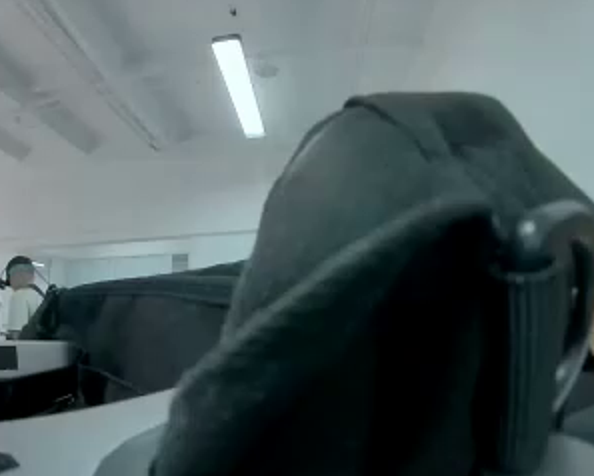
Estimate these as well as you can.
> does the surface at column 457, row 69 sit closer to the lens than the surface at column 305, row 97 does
yes
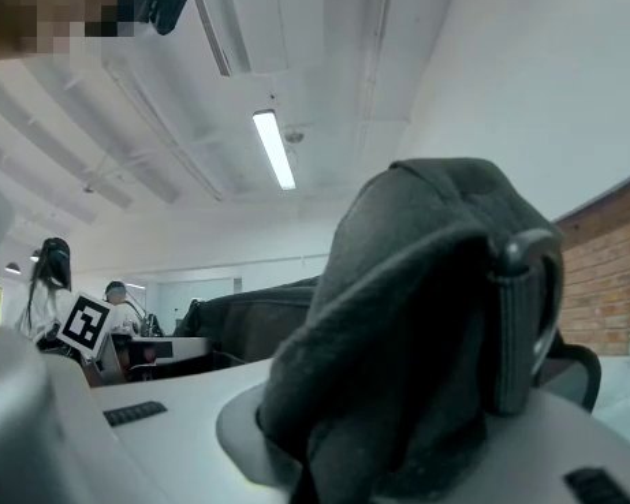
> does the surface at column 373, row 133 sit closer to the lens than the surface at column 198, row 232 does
yes
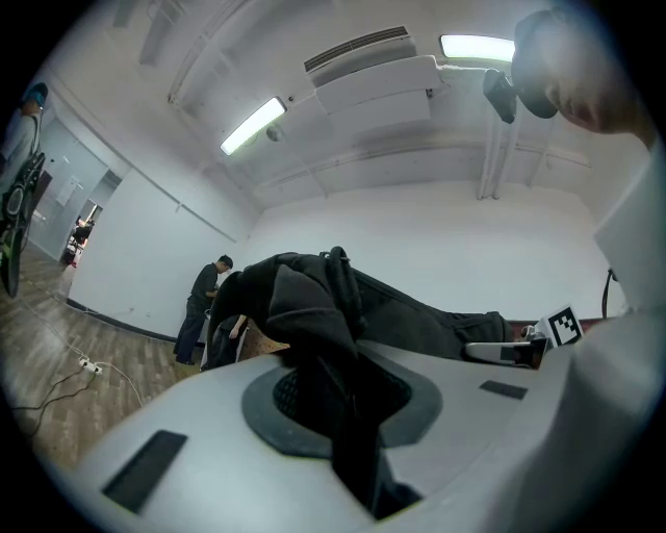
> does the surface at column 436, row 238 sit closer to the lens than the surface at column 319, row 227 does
yes
